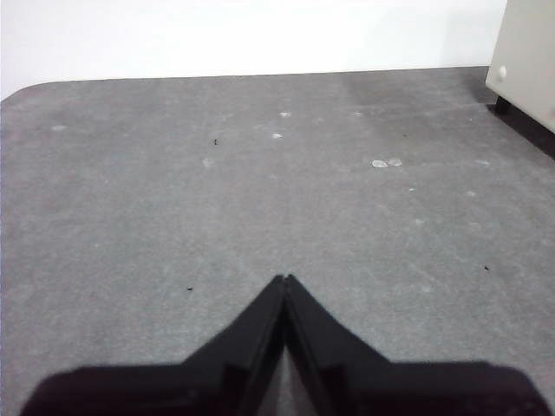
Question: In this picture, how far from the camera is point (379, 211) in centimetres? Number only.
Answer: 35.5

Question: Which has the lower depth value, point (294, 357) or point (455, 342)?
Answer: point (294, 357)

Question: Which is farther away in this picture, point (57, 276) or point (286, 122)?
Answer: point (286, 122)

